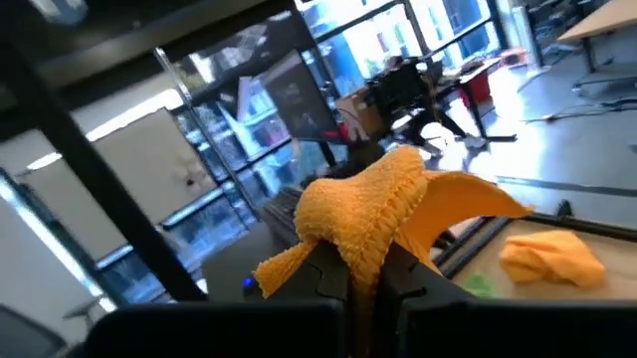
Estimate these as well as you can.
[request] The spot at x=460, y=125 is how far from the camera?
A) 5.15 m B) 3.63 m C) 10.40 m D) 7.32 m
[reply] B)
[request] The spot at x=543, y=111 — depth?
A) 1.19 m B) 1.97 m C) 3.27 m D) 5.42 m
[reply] C)
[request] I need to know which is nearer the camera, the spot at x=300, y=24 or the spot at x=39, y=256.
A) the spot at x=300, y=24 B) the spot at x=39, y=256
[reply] B)
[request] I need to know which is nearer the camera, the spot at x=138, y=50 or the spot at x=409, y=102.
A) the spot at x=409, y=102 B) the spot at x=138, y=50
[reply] A)
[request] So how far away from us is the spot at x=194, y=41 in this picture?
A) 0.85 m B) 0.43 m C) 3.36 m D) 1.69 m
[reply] C)
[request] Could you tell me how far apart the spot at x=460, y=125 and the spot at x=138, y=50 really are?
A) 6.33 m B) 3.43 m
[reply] B)
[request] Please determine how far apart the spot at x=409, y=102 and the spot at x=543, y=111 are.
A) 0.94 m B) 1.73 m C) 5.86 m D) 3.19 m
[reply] B)
